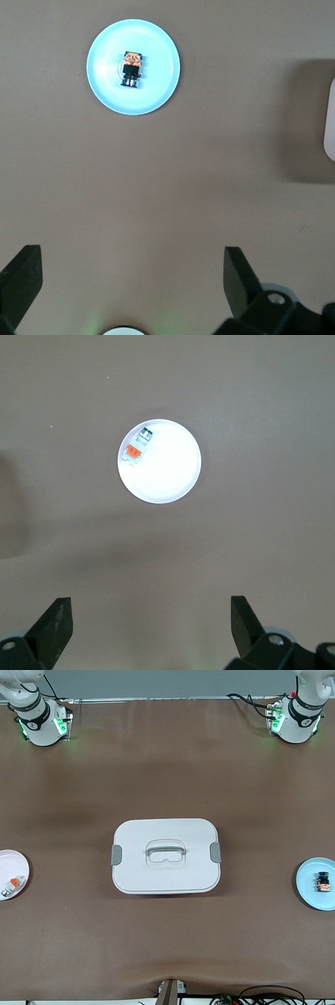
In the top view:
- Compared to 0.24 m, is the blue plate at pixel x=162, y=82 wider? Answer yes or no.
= No.
